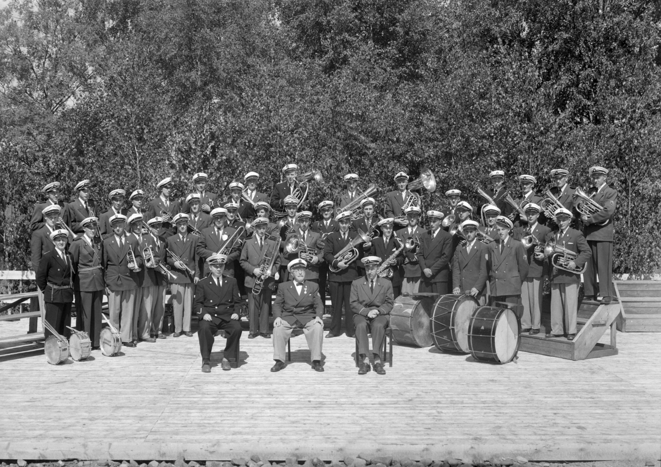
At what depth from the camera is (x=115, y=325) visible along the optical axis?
41.4ft

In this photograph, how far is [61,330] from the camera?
11.8 metres

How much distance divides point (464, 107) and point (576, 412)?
12.5 meters

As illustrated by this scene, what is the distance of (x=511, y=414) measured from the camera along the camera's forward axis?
8.58m

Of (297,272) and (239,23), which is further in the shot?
(239,23)

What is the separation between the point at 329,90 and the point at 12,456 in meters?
14.1

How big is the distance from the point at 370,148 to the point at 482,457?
12.1 metres

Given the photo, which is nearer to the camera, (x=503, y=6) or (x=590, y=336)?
(x=590, y=336)

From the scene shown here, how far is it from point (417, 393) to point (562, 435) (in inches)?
85.6

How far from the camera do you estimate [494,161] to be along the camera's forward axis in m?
17.1

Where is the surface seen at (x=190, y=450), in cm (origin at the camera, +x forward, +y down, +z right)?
(741, 216, -140)

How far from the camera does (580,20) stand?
21.7m

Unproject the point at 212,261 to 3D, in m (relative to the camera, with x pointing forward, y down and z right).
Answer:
(11.35, 0.43, -1.81)

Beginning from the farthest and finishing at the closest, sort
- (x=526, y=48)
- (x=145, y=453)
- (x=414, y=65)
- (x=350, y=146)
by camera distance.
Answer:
(x=414, y=65) → (x=526, y=48) → (x=350, y=146) → (x=145, y=453)

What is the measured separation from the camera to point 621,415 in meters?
8.59

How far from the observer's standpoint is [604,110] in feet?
59.7

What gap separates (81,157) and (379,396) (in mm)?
14575

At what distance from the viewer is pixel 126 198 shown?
2075cm

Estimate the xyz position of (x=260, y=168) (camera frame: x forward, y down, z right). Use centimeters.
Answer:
(1728, -151, -162)

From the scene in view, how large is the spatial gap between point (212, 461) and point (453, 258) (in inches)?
264

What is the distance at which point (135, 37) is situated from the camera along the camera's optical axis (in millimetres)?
28359

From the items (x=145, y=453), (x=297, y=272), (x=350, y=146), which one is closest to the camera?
(x=145, y=453)

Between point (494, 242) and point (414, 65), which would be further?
point (414, 65)
